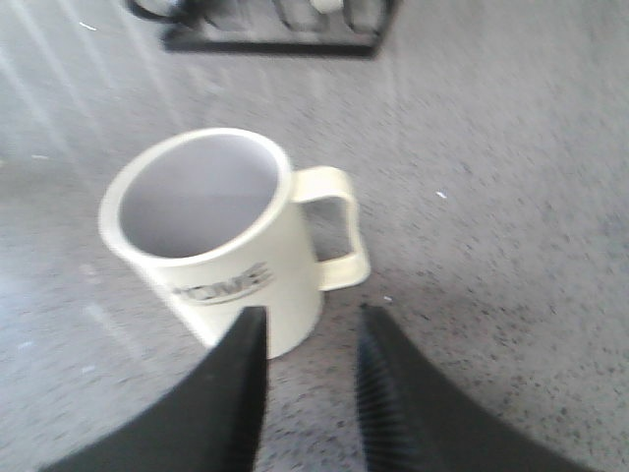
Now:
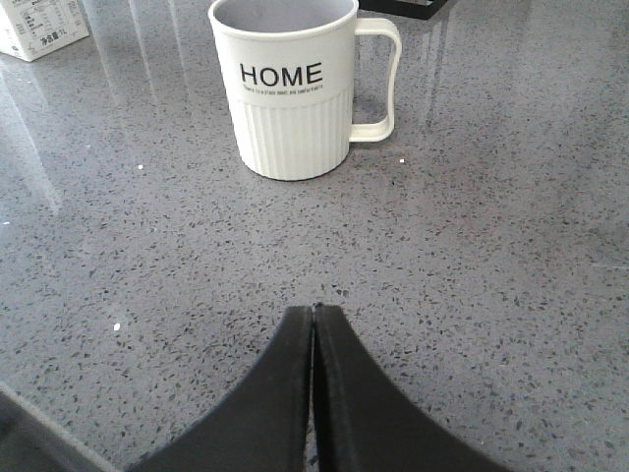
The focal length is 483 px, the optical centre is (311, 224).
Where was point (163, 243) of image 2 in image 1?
out of view
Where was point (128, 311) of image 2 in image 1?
out of view
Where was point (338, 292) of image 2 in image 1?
out of view
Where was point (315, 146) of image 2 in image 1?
[282, 328]
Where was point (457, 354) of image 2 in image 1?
out of view
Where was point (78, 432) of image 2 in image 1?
out of view
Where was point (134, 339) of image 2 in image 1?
out of view
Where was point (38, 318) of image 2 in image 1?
out of view
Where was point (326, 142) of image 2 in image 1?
[294, 318]
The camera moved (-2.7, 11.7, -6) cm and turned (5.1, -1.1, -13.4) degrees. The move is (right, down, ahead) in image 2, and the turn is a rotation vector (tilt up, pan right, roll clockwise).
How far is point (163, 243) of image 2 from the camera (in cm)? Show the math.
In image 1: out of view, so can't triangulate
Depth ≈ 27.8 cm
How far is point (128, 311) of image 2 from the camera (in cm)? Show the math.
In image 1: out of view, so can't triangulate
Depth ≈ 24.5 cm
